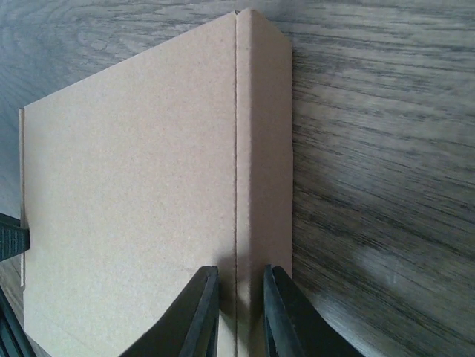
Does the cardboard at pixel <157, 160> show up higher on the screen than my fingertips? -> yes
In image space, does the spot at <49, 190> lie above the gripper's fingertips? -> yes
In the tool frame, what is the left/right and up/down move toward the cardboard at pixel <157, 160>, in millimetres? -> 32 mm to the left and 31 mm up
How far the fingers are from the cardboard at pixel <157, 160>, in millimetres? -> approx. 54 mm
